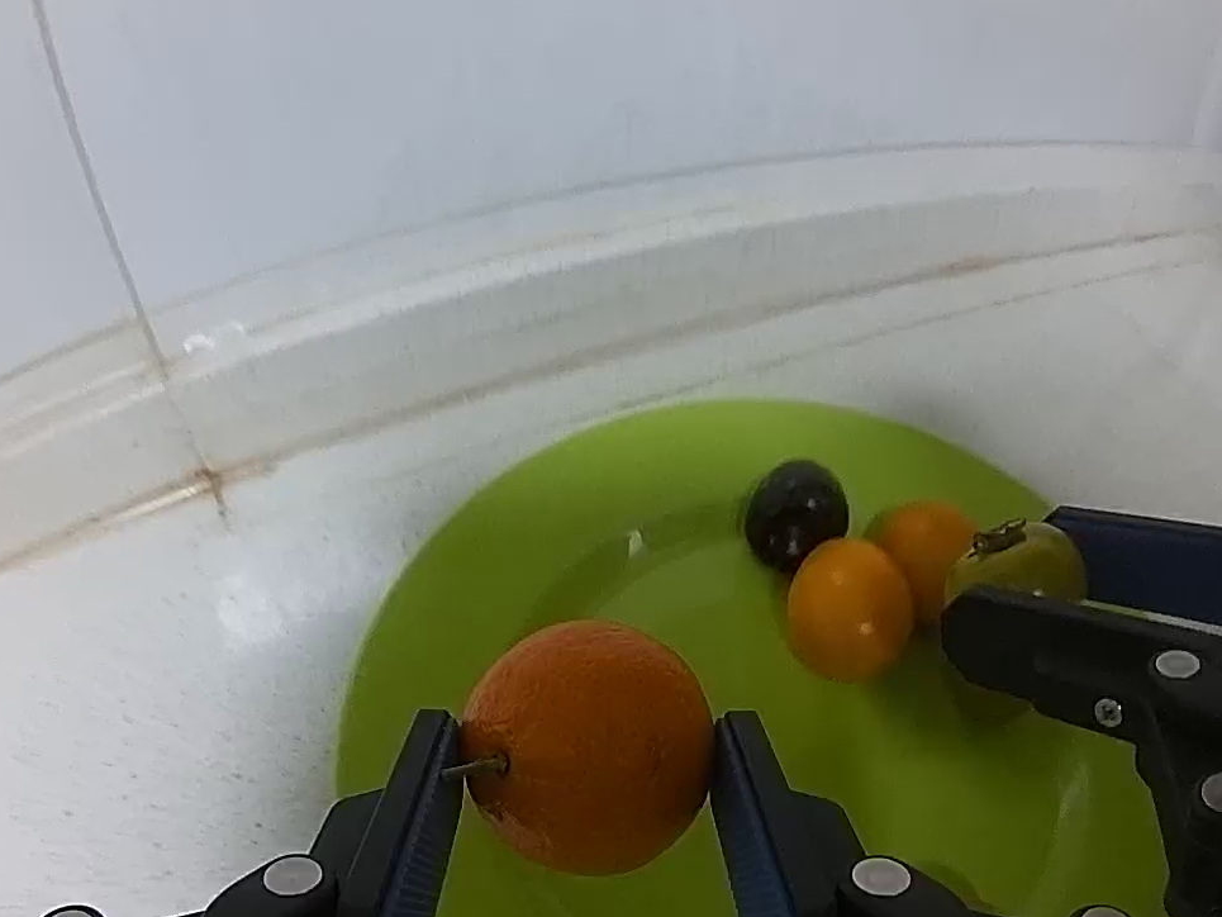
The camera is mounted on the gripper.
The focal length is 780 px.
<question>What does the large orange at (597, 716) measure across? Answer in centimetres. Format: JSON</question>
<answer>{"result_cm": 3.6}</answer>
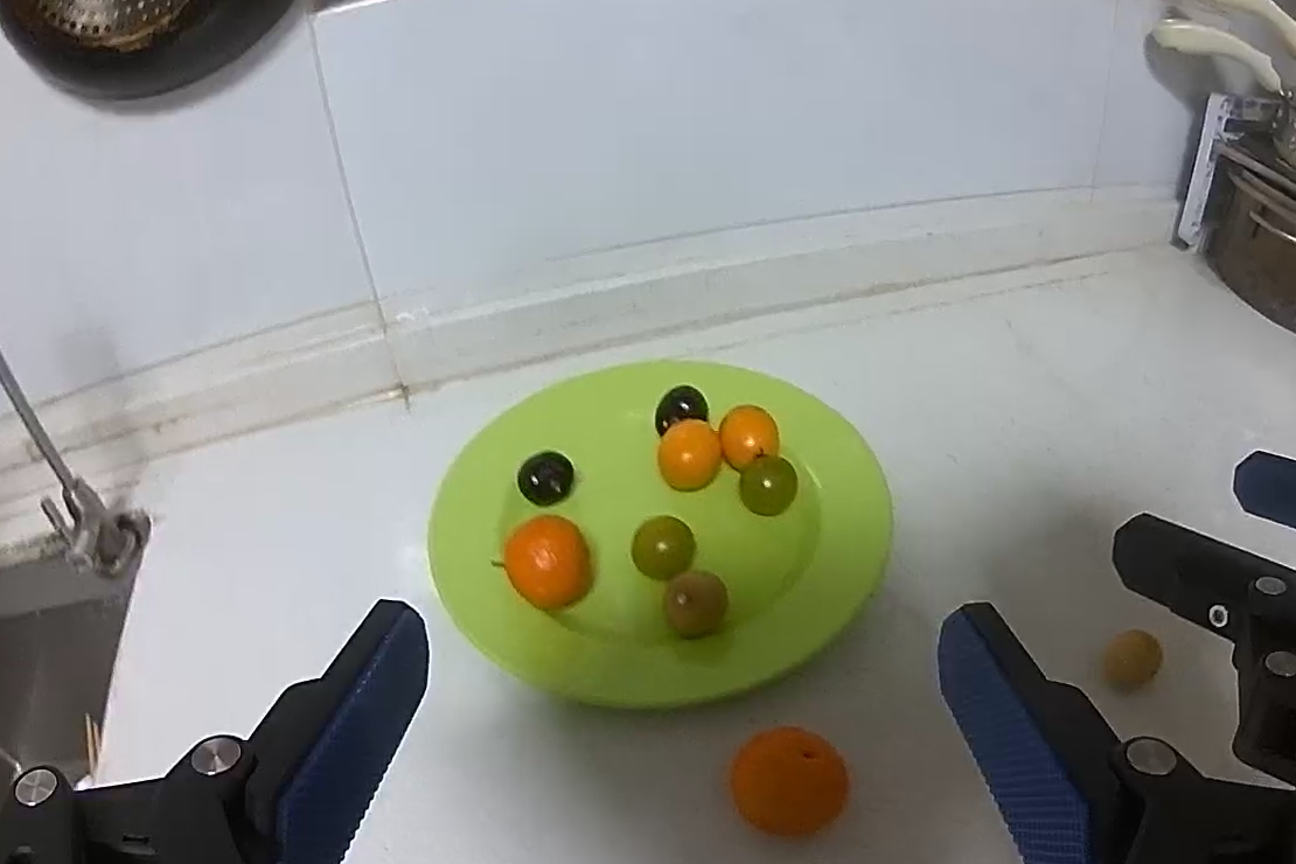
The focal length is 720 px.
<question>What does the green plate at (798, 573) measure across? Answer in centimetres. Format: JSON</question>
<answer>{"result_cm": 21.3}</answer>
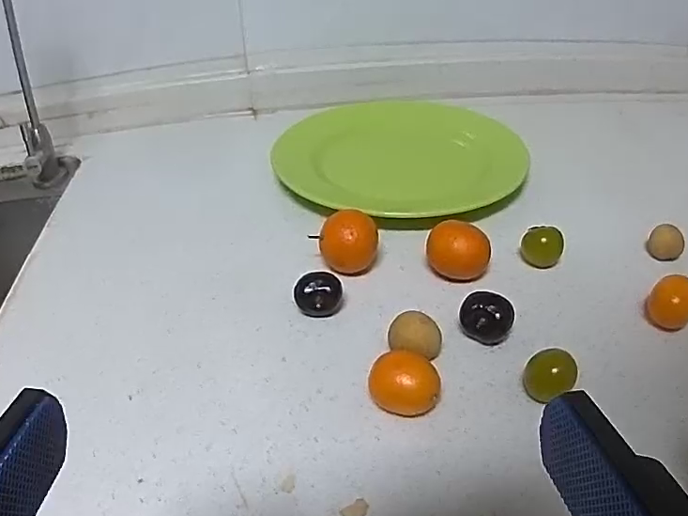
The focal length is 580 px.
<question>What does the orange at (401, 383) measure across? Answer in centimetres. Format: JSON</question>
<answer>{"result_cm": 3.5}</answer>
